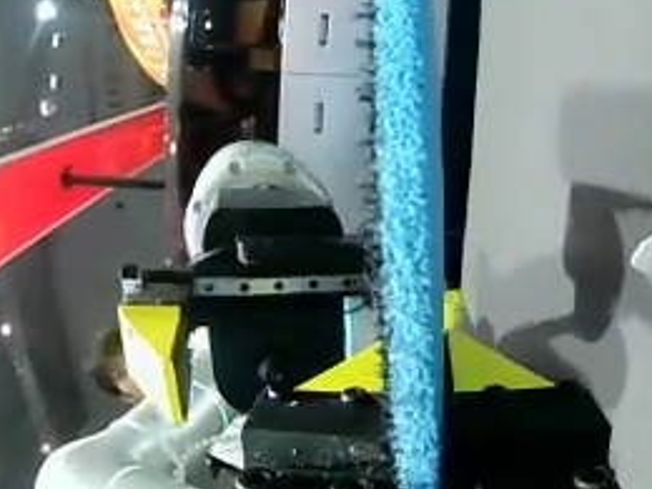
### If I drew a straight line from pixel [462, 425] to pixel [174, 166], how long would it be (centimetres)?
Looks like 288.3cm.

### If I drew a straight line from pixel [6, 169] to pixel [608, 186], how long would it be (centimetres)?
Looks like 547.1cm.

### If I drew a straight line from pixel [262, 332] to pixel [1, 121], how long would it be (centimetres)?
Looks like 560.0cm.

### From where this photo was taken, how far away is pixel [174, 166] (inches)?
The camera is 110.3in from pixel [174, 166].

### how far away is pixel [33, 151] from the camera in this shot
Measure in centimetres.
Roughly 491.5cm from the viewpoint.

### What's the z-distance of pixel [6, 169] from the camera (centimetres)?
Approximately 461.3cm.

